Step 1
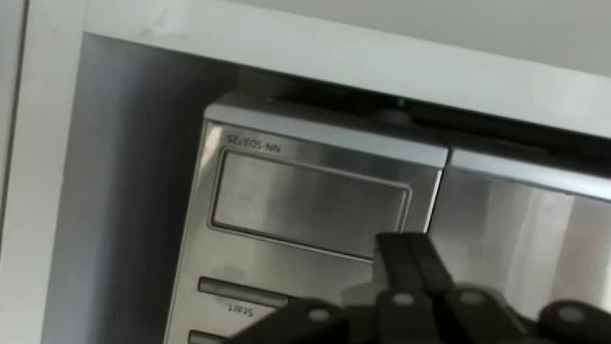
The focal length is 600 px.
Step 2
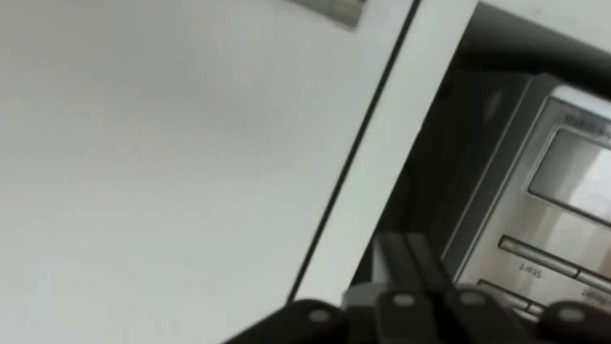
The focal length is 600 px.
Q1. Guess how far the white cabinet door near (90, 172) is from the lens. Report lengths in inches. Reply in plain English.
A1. Somewhere near 9.8 inches.

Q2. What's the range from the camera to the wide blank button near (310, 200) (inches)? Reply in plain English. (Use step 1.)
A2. Looks like 8.3 inches.

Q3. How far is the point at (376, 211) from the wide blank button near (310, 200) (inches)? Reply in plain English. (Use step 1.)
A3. I'd say 0.9 inches.

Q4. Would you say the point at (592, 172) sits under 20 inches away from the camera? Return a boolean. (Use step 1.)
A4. true

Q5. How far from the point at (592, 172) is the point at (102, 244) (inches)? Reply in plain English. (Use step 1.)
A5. Close to 7.7 inches.

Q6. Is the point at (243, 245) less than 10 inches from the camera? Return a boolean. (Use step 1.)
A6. true

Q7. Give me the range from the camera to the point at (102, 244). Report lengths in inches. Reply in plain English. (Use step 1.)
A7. I'd say 10.2 inches.

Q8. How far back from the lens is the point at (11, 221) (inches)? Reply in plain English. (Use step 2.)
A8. Approximately 10.1 inches.

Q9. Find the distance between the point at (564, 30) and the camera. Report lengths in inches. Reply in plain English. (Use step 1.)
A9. 21.4 inches or so.

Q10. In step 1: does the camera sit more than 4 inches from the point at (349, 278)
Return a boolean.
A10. true

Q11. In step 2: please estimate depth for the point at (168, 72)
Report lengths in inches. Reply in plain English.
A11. About 9.4 inches.

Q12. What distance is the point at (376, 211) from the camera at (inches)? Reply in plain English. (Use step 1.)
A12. Looks like 8.3 inches.

